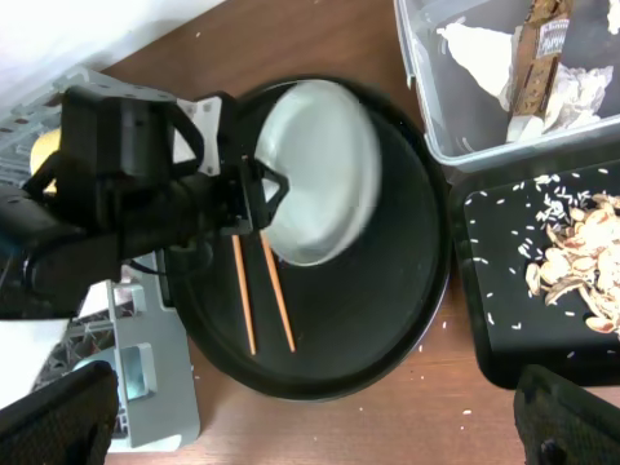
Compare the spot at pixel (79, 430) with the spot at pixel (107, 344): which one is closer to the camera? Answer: The spot at pixel (79, 430).
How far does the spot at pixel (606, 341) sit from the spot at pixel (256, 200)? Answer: 321mm.
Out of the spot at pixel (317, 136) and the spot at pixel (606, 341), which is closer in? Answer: The spot at pixel (606, 341).
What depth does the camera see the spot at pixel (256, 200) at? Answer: 377mm.
